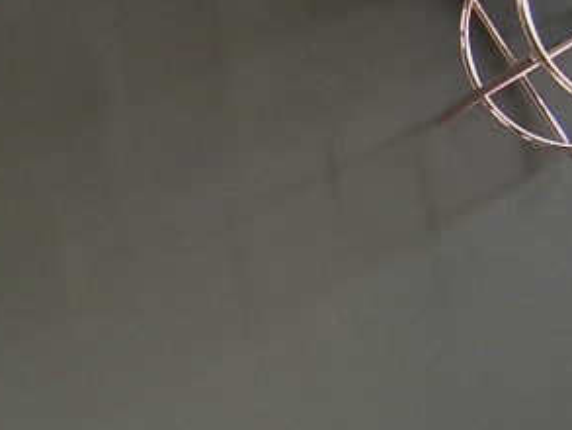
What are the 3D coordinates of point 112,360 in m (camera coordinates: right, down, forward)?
(-0.075, 0.063, 0.385)

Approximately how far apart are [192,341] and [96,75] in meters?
0.12

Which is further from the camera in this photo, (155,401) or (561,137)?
(561,137)

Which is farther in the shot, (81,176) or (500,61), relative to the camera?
(500,61)

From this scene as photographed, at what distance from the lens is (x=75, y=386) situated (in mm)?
382

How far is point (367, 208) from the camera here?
0.40 meters

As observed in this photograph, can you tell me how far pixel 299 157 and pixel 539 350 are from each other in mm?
134

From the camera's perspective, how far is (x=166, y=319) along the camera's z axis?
0.39 meters

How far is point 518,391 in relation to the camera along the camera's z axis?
0.40m

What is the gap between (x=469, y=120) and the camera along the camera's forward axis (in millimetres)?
412

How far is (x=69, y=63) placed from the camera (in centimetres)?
39.3

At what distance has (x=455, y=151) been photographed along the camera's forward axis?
410 millimetres

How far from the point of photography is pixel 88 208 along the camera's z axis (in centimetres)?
38.9

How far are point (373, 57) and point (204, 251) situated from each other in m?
0.11

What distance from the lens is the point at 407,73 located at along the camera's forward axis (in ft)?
1.35

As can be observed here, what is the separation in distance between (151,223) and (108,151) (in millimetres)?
37

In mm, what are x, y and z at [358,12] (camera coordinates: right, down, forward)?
(31, -89, 410)

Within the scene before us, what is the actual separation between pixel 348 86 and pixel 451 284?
0.10m

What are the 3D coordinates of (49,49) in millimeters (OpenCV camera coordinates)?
(-104, -73, 393)

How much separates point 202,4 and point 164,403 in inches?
6.90
